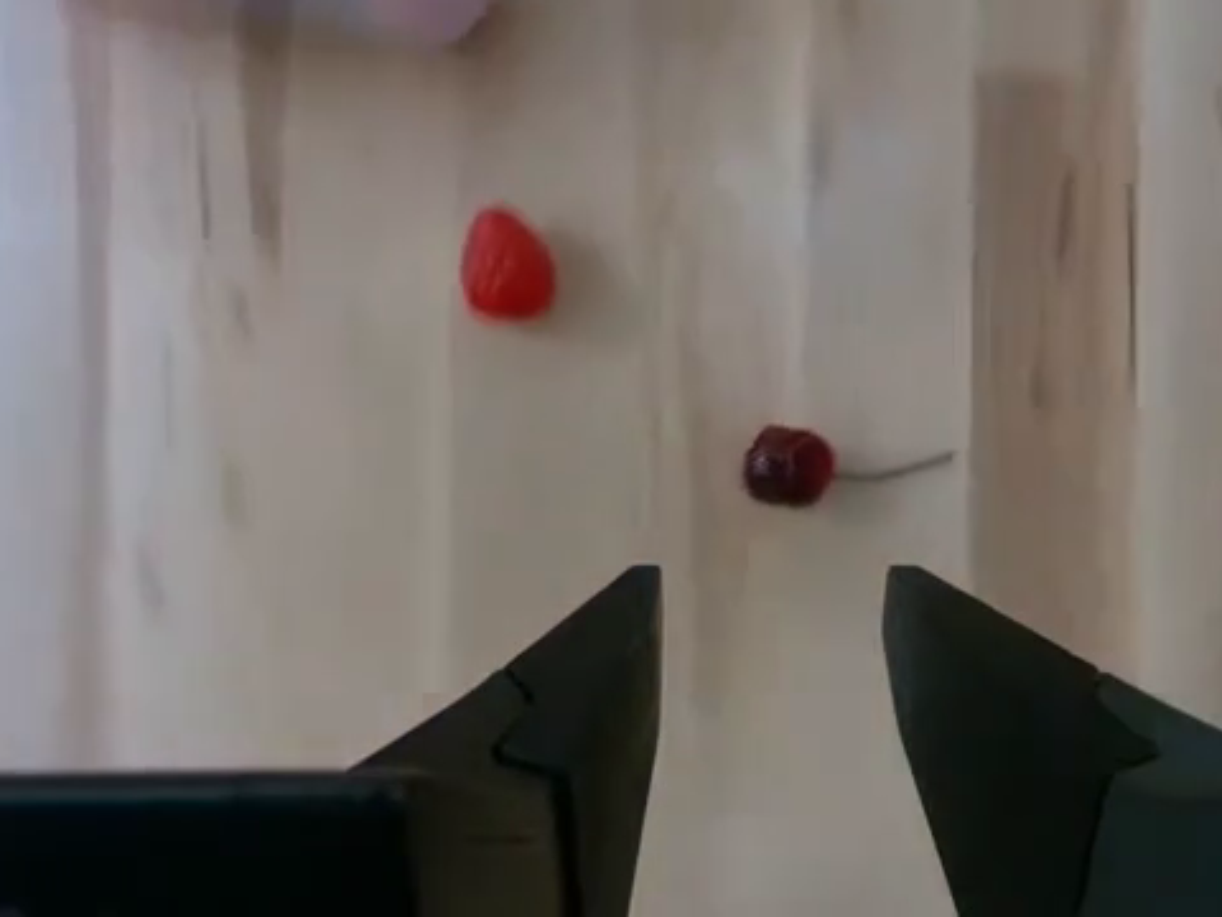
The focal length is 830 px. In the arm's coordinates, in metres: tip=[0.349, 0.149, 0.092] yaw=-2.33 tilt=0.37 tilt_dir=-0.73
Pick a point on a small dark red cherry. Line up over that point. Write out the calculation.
Small dark red cherry: at (790, 462)
Spot straight below the gripper: (760, 550)
Error right in the picture ≈ 0.007 m
Error up in the picture ≈ 0.022 m
Picture right, in the arm's axes = (cos(yaw), sin(yaw)) = (cos(-2.33), sin(-2.33)) = (-0.688, -0.725)
Picture up, in the arm's axes = (-sin(yaw), cos(yaw)) = (0.725, -0.688)
Move = error right × picture right + error up × picture up = 0.007 × (-0.688, -0.725) + 0.022 × (0.725, -0.688) = (0.011, -0.020) m
Goal = tip + move = (0.349, 0.149) + (0.011, -0.020) = (0.360, 0.129) m
Distance to move = √(0.011² + (-0.020)²) = 0.023 m
Lined up before the move (within 0.02 m)? 0.023 ≥ 0.02, so no
